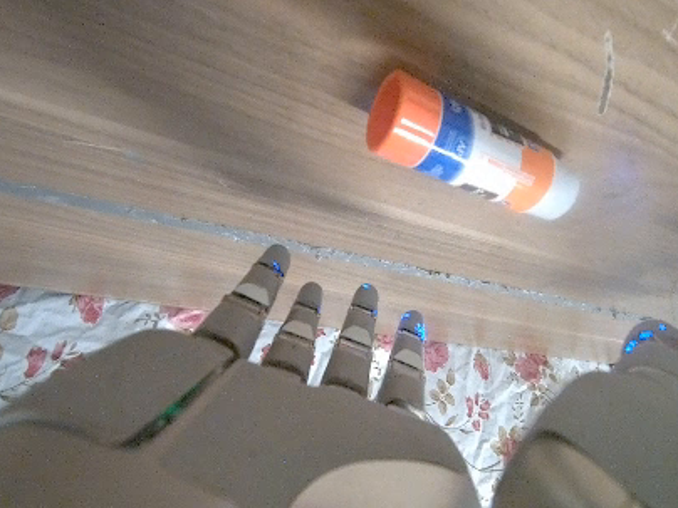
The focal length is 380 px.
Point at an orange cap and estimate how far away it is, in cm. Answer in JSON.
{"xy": [406, 109], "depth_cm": 12.3}
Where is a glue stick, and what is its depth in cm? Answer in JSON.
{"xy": [432, 134], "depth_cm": 12.9}
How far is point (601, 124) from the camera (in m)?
0.155
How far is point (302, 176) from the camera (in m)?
0.195
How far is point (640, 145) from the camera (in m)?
0.166
